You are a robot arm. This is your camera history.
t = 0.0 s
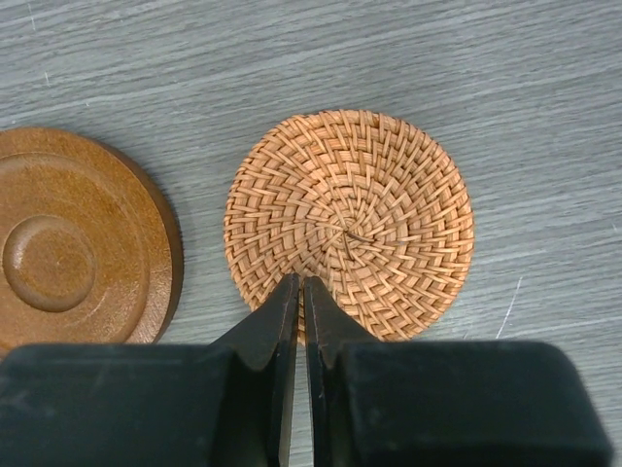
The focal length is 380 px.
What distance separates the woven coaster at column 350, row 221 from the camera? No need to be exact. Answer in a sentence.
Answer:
Looking through the camera, the woven coaster at column 350, row 221 is about 150 mm away.
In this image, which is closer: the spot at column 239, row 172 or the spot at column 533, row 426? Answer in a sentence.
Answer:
In this photo, of the spot at column 239, row 172 and the spot at column 533, row 426, the one closer to the camera is the spot at column 533, row 426.
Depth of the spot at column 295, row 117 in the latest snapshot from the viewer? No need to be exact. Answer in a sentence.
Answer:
The z-distance from the camera to the spot at column 295, row 117 in the latest snapshot is 150 mm.
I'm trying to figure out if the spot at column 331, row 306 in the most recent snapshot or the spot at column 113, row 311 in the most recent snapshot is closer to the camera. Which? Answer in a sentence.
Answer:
Out of the spot at column 331, row 306 in the most recent snapshot and the spot at column 113, row 311 in the most recent snapshot, closest to the camera is the spot at column 331, row 306 in the most recent snapshot.
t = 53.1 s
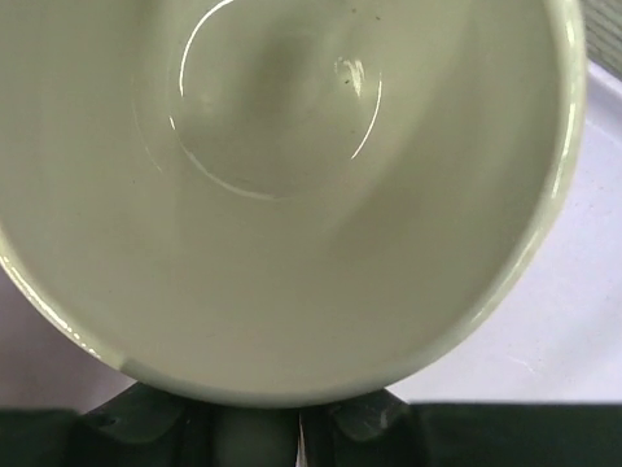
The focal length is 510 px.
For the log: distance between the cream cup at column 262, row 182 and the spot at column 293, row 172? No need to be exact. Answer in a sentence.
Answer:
Taking depth into account, the cream cup at column 262, row 182 and the spot at column 293, row 172 are 8 mm apart.
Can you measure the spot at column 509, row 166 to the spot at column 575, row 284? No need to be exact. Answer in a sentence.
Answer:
The straight-line distance between the spot at column 509, row 166 and the spot at column 575, row 284 is 103 mm.
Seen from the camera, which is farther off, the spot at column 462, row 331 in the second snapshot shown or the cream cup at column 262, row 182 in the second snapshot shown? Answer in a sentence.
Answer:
Given the spot at column 462, row 331 in the second snapshot shown and the cream cup at column 262, row 182 in the second snapshot shown, the farther one from the lens is the cream cup at column 262, row 182 in the second snapshot shown.
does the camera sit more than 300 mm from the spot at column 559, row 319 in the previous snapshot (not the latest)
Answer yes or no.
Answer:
No.
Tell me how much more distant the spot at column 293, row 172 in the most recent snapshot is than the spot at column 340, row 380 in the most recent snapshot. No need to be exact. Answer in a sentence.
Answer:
The depth gap between the spot at column 340, row 380 in the most recent snapshot and the farther spot at column 293, row 172 in the most recent snapshot is 57 mm.
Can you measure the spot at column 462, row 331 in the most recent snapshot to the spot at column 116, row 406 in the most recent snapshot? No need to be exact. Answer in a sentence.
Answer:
The direct distance between the spot at column 462, row 331 in the most recent snapshot and the spot at column 116, row 406 in the most recent snapshot works out to 54 mm.
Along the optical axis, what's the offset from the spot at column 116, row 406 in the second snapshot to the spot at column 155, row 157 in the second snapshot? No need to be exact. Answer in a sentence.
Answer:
Compared with the spot at column 116, row 406 in the second snapshot, the spot at column 155, row 157 in the second snapshot is farther from the lens by 38 mm.
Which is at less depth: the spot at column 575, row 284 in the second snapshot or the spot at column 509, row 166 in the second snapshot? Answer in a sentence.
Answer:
The spot at column 575, row 284 in the second snapshot and the spot at column 509, row 166 in the second snapshot differ in depth, and the closer of them is the spot at column 509, row 166 in the second snapshot.
